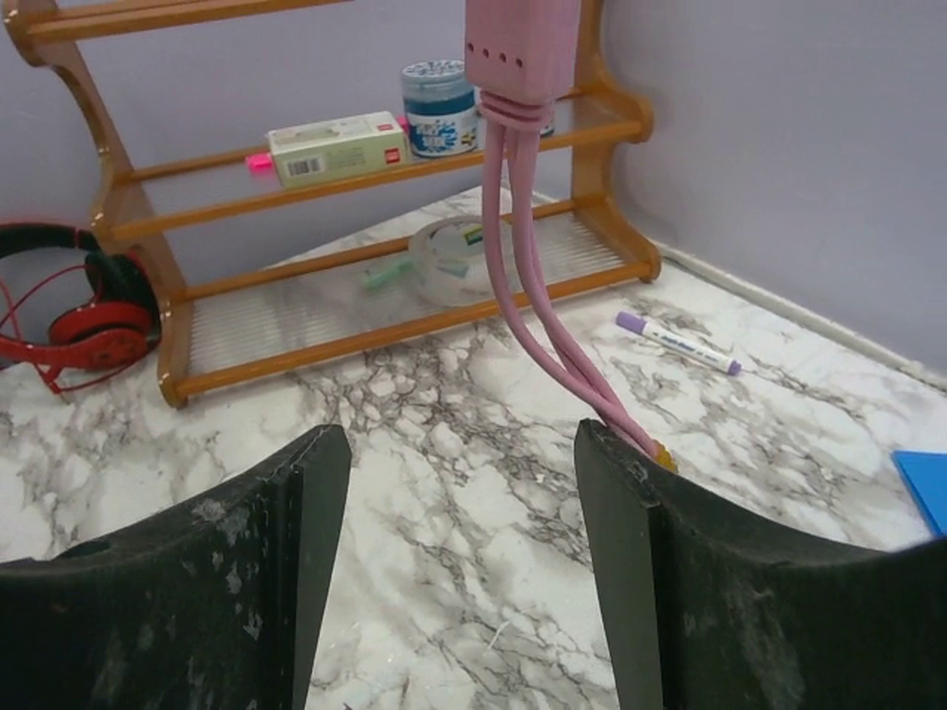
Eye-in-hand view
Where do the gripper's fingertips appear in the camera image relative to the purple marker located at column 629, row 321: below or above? below
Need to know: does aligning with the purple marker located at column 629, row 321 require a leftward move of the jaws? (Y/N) N
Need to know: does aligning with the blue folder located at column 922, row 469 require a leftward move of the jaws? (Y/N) N
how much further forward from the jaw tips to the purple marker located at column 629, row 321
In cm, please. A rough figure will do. 31 cm
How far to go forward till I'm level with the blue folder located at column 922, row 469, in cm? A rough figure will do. 12 cm
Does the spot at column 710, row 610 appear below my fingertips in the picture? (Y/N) Y
